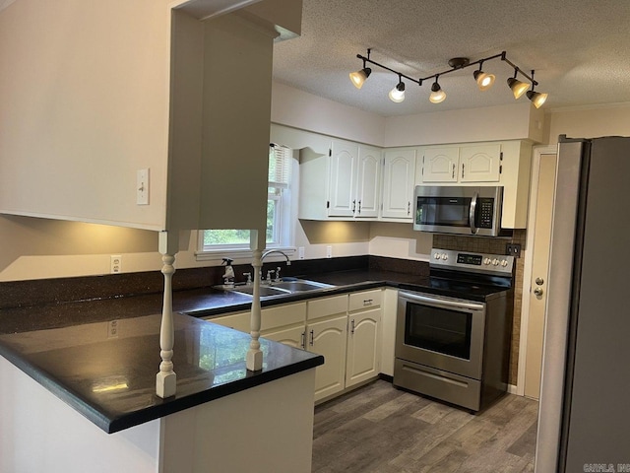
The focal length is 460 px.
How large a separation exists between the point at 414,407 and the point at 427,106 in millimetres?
2479

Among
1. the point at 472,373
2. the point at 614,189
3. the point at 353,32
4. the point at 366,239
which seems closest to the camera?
the point at 614,189

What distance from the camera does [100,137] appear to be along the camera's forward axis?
165 cm

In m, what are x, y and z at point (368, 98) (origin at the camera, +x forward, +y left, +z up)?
(3.71, -0.43, 1.11)

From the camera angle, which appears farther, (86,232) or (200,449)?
(86,232)

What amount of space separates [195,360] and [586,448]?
1.26 metres

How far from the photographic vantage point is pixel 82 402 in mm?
1346

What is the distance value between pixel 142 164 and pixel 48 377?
770 millimetres

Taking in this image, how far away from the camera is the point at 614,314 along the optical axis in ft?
3.62

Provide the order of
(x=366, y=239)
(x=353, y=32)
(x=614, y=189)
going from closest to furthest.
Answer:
(x=614, y=189) < (x=353, y=32) < (x=366, y=239)

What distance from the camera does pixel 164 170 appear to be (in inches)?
53.7

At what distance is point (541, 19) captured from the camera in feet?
6.90

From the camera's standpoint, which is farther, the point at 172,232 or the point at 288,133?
the point at 288,133

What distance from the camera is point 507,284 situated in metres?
3.90

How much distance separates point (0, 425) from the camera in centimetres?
220

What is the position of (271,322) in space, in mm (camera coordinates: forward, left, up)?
(2990, 284, -559)

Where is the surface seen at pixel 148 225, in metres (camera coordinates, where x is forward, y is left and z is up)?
(1.42, 0.51, 0.03)

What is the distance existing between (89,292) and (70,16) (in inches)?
59.1

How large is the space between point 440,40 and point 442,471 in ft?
8.01

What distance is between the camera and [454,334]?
3613 millimetres

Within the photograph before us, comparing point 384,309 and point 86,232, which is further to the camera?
point 384,309

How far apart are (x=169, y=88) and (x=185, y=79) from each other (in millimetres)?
63

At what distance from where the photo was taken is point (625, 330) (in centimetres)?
109
